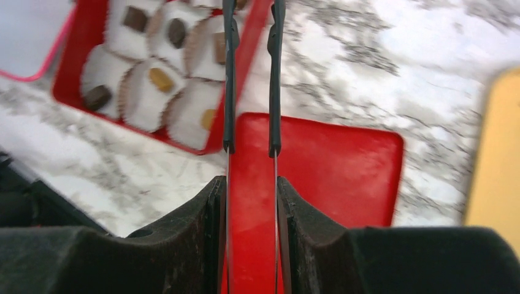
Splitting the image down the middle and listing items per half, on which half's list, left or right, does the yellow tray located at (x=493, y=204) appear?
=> right
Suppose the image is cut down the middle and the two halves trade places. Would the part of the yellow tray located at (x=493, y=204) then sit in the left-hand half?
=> yes
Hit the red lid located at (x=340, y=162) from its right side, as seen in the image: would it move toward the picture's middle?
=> yes
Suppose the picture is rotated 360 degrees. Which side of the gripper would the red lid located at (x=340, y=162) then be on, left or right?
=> right
